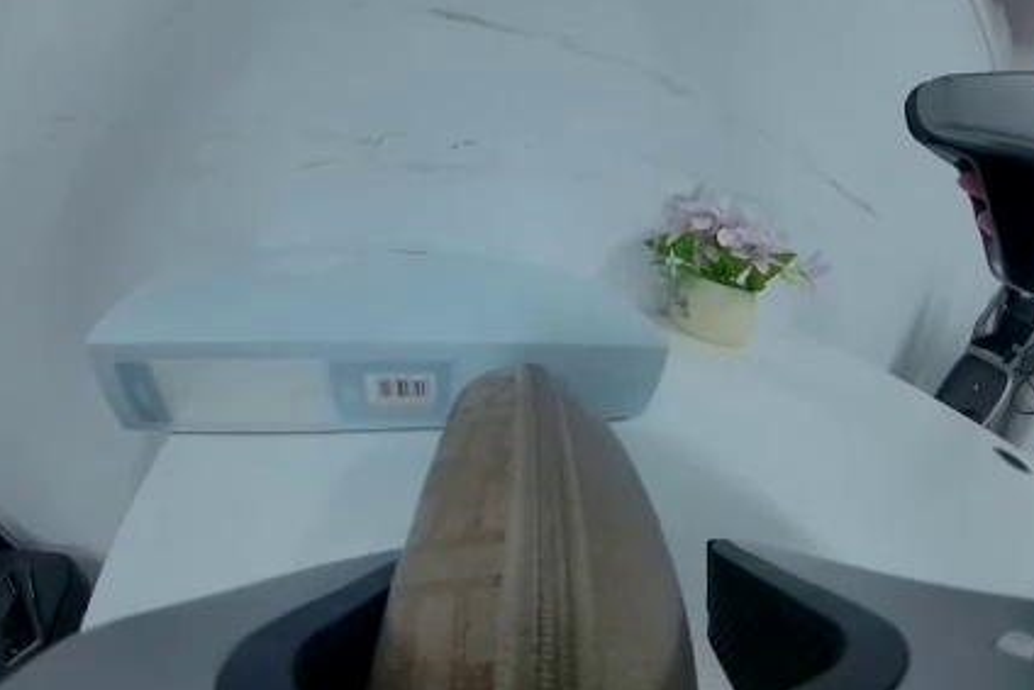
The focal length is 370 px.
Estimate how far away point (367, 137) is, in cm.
28.7
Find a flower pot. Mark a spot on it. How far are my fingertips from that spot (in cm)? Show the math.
Where the fingertips would meet: at (593, 546), depth ≈ 11.0 cm
Flower pot: at (705, 310), depth ≈ 45.4 cm
Forward = object depth - fingertip depth = 45.4 - 11.0 = 34.4 cm
Right of the fingertips ≈ 17.0 cm
Down from the fingertips ≈ -14.0 cm
Distance = sqrt(forward^2 + right^2 + down^2) = sqrt(34.4^2 + 17.0^2 + (-14.0)^2) = 40.8 cm
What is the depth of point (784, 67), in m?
0.424
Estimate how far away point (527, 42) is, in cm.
30.0
